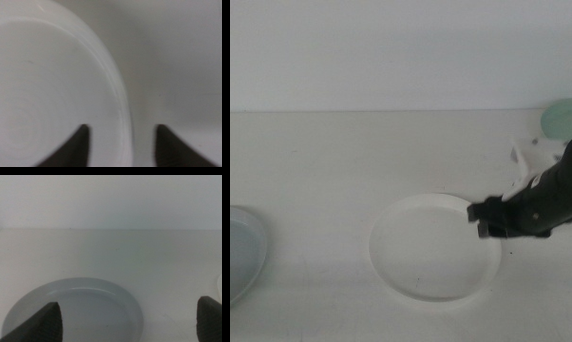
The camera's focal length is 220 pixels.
Q: Find the distance between the grey-blue bowl at pixel (77, 304) and the point at (90, 256).
A: 168 millimetres
Q: distance camera the grey-blue bowl at pixel (77, 304)
A: 357 millimetres
Q: camera to the point at (121, 227) distance pls
A: 635 millimetres
Q: I'm trying to figure out if the point at (80, 207) or the point at (5, 278) is closer to the camera. Which?
A: The point at (5, 278)
Q: What's the camera depth reading for the point at (6, 324)?
A: 307 millimetres
